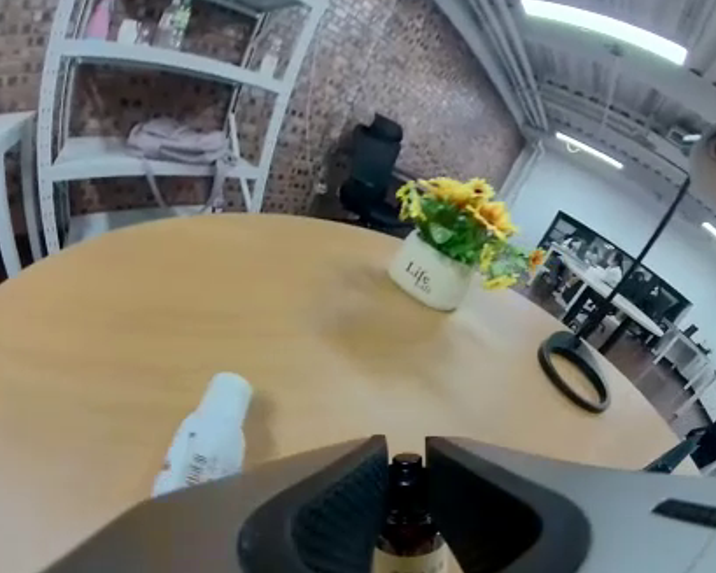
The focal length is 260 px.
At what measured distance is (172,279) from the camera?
0.251 metres

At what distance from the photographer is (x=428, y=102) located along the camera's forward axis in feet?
8.158

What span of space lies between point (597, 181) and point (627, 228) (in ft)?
3.583

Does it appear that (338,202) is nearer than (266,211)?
No

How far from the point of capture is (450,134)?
3039 mm

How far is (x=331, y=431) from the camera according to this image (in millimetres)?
175

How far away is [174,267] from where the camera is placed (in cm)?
26.7

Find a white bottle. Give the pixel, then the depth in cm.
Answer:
(203, 433), 11.6 cm

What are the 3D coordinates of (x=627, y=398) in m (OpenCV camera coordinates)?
(0.500, 0.212, 0.318)

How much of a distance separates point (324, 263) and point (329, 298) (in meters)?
0.083

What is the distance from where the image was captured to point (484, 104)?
10.023 ft

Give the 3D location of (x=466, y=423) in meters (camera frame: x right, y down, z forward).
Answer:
(0.096, 0.125, 0.210)

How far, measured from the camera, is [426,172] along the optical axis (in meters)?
3.216

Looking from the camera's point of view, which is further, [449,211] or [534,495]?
[449,211]

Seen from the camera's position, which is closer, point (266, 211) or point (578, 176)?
point (266, 211)

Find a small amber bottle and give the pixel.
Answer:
(407,563)

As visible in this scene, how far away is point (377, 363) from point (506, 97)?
4750 mm

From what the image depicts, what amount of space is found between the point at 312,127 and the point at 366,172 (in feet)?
1.851

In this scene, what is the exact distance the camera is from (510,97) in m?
3.230
